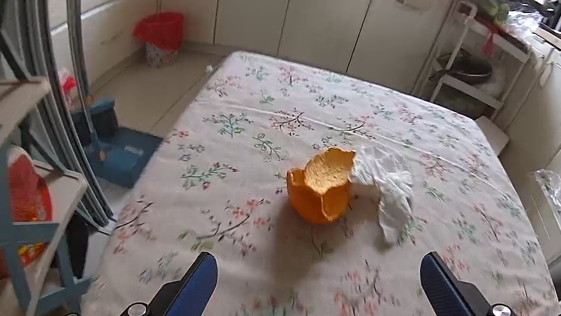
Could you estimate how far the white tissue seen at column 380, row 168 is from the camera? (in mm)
257 millimeters
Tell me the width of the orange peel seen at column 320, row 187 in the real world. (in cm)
5.4 centimeters
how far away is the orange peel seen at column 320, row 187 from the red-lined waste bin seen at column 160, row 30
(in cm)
126.1 centimeters
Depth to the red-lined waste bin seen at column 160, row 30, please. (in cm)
95.1 centimeters
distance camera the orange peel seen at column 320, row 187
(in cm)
20.8 centimeters
